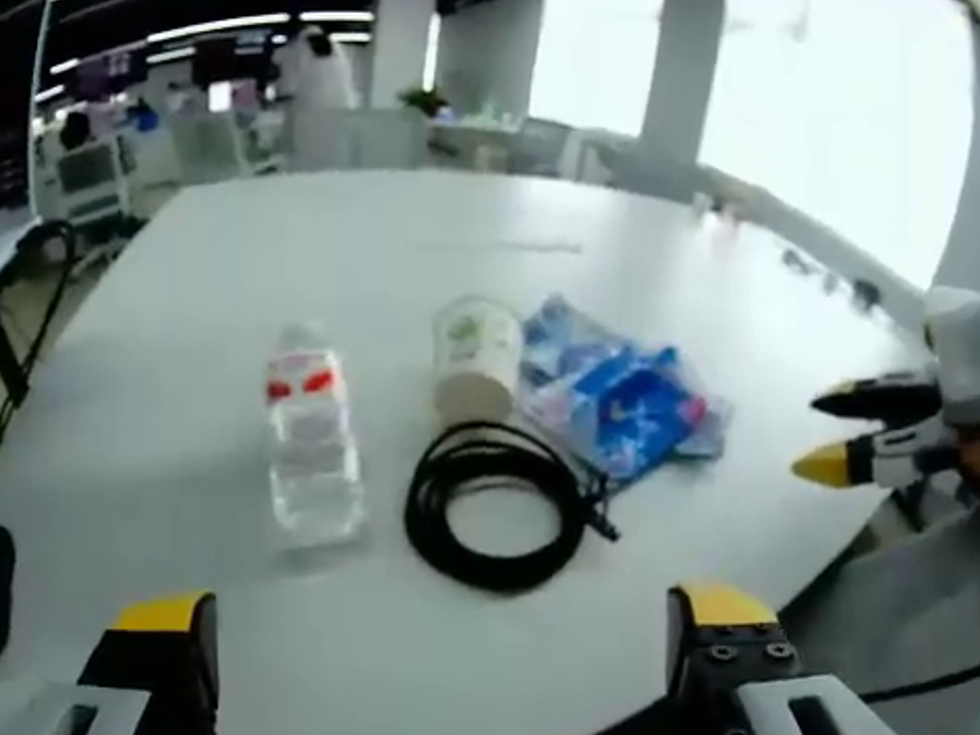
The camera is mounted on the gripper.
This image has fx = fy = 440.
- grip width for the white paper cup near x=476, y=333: 2.2 in
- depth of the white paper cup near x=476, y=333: 11.8 in
